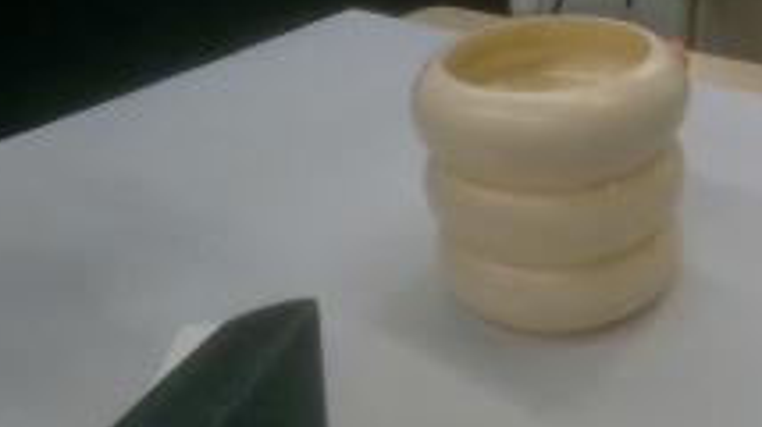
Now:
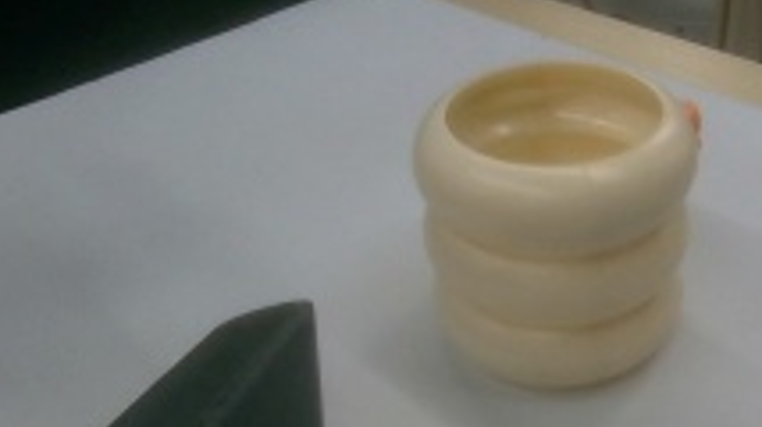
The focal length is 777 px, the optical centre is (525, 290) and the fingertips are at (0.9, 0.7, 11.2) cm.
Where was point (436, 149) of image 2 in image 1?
[434, 93]
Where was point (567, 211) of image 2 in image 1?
[566, 133]
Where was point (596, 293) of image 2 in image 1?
[598, 224]
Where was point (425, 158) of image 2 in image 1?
[423, 103]
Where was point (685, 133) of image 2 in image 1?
[678, 68]
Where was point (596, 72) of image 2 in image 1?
[585, 27]
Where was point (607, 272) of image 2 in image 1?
[607, 201]
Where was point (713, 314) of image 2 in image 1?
[716, 263]
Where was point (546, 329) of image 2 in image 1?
[551, 268]
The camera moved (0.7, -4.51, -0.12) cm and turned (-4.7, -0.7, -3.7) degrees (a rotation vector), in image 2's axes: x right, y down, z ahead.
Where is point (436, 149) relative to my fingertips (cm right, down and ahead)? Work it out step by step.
In image 1: (434, 93)
Lens distortion: small
With the camera's turn undone = (434, 93) rotated by (4.7, 0.7, 3.7) degrees = (457, 19)
Parallax in y = 19 - 149 = -130 px
Pixels from centre = 19 - 290 = -271 px
Depth = (focal length · move down - pixels from centre · move ahead) / parallax = (777 · (-4.51) - (-271) · (-0.12)) / (-130) = (-3504.27 - 32.52) / (-130) = -3536.79 / (-130) = 27.2 cm
Right of the camera = (x - centre x) · depth / focal length = (436 - 525) · 27.2 / 777 = -3.1 cm
Down from the camera = (y - centre y) · depth / focal length = (149 - 290) · 27.2 / 777 = -4.9 cm
Offset = (right, down, depth) - fingertips = (-3.1, -4.9, 27.2) - (0.9, 0.7, 11.2) = (-4.0, -5.6, 16.0) cm
Between the fingers? no
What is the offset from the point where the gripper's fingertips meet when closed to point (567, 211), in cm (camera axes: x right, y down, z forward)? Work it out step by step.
In image 1: (566, 133)
Lens distortion: small
With the camera's turn undone = (566, 133) rotated by (4.7, 0.7, 3.7) degrees = (589, 69)
Parallax in y = 69 - 211 = -142 px
Pixels from centre = 69 - 290 = -221 px
Depth = (focal length · move down - pixels from centre · move ahead) / parallax = (777 · (-4.51) - (-221) · (-0.12)) / (-142) = (-3504.27 - 26.52) / (-142) = -3530.79 / (-142) = 24.9 cm
Right of the camera = (x - centre x) · depth / focal length = (567 - 525) · 24.9 / 777 = 1.3 cm
Down from the camera = (y - centre y) · depth / focal length = (211 - 290) · 24.9 / 777 = -2.5 cm
Offset = (right, down, depth) - fingertips = (1.3, -2.5, 24.9) - (0.9, 0.7, 11.2) = (0.4, -3.2, 13.7) cm
Between the fingers? no
